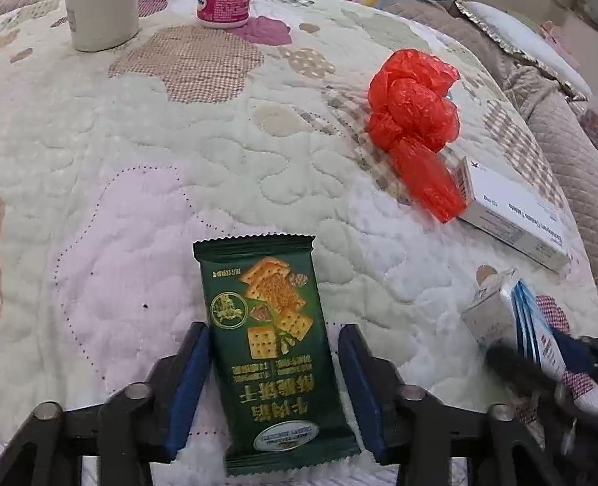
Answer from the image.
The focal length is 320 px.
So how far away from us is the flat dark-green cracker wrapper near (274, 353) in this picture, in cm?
It's about 11.2 cm away.

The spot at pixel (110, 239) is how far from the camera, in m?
Roughly 0.129 m from the viewpoint.

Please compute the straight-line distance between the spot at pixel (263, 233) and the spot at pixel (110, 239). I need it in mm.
Around 73 mm, point to point.

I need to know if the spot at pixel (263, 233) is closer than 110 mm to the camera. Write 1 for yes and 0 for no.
0

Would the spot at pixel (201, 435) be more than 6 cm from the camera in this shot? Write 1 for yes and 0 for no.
1

